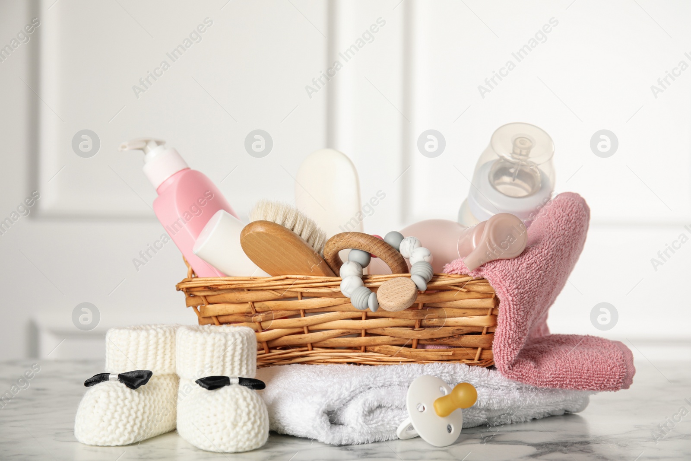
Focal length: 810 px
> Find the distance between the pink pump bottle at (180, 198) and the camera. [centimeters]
71.9 centimeters.
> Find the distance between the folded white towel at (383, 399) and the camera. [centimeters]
59.5 centimeters.
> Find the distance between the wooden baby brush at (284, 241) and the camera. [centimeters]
62.2 centimeters.
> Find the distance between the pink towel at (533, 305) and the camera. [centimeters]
63.1 centimeters.
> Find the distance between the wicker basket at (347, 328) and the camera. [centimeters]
63.8 centimeters.
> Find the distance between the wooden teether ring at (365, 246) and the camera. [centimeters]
62.1 centimeters.
